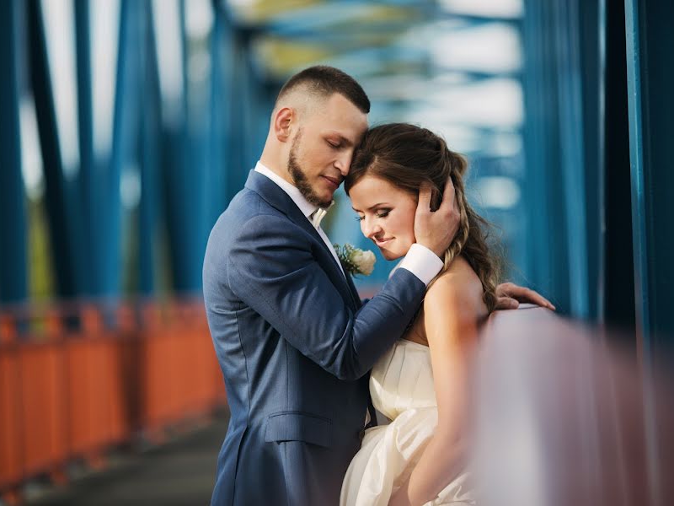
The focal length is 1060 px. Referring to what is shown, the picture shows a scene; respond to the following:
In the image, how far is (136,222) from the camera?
1331 centimetres

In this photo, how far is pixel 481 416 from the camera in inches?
101

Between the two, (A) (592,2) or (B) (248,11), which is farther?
(B) (248,11)

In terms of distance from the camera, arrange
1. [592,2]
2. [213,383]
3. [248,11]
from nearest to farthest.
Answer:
[592,2], [213,383], [248,11]

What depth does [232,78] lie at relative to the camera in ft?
71.1

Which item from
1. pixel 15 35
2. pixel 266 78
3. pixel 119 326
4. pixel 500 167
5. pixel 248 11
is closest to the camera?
pixel 15 35

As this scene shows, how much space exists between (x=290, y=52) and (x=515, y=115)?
8.31 metres

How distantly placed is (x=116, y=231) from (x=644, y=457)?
336 inches

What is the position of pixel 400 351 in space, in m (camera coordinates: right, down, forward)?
(0.16, 0.24, 2.62)

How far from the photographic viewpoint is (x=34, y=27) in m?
8.42

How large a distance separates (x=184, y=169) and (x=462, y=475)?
12.1 metres

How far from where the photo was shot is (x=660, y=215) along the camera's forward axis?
6.70 feet

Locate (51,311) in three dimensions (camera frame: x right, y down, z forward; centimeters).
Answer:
(-199, 41, 737)

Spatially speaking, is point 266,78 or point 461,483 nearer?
point 461,483

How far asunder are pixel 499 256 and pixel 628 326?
1.27 ft

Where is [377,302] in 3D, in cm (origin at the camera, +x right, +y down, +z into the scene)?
(9, 12, 248)

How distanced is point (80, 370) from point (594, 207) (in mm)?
5379

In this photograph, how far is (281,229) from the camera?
259 cm

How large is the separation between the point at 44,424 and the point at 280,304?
16.2ft

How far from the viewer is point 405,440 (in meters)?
2.54

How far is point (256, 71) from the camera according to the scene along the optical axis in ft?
82.4

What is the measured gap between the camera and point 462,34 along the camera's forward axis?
2173 centimetres

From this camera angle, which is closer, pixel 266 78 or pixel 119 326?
pixel 119 326
